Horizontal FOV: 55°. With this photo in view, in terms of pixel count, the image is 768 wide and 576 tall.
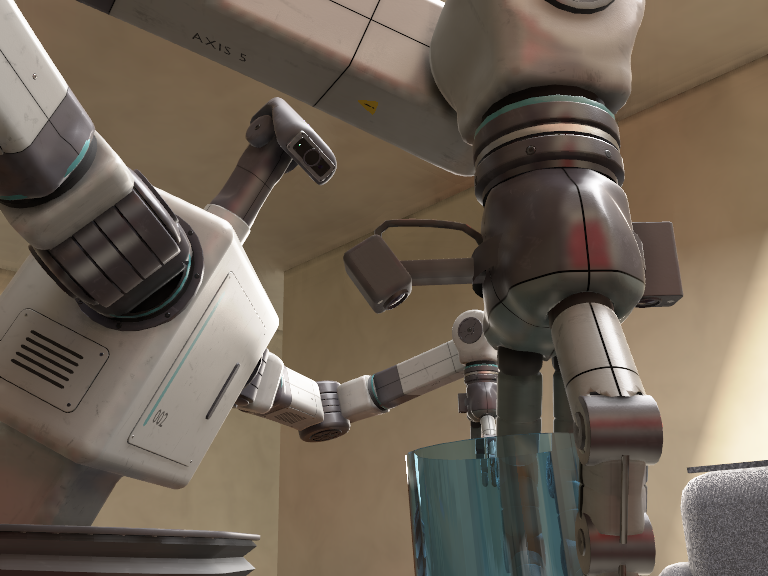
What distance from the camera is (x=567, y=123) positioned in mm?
279

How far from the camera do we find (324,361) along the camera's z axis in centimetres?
542.2

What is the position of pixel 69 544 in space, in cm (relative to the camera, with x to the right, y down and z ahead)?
(-28.6, 23.3, 66.8)

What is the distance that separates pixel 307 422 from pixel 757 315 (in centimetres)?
264.0

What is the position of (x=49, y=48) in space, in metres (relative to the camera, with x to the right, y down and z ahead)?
(-1.521, -1.089, 3.341)

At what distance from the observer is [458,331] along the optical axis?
124.7 cm

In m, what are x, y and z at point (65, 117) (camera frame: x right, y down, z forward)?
(-0.236, -0.126, 0.544)

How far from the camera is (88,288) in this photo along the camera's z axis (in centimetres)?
61.6

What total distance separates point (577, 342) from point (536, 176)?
0.236ft

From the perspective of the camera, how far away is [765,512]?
2.336 m

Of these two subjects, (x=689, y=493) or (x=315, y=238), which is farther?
(x=315, y=238)

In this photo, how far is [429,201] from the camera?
490.8 centimetres

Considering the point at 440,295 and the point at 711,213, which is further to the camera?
the point at 440,295

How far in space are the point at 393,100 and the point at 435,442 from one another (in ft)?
13.956

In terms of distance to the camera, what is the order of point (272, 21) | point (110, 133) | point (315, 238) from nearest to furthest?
point (272, 21) → point (110, 133) → point (315, 238)

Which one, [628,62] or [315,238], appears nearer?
[628,62]

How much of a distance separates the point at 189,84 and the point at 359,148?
1.043m

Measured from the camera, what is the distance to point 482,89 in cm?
29.9

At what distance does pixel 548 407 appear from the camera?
395.3cm

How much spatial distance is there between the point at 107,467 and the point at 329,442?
4544 mm

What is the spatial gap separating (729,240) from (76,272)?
11.172ft

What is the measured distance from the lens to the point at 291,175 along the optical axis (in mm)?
4523

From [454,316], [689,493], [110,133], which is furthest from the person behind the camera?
[454,316]
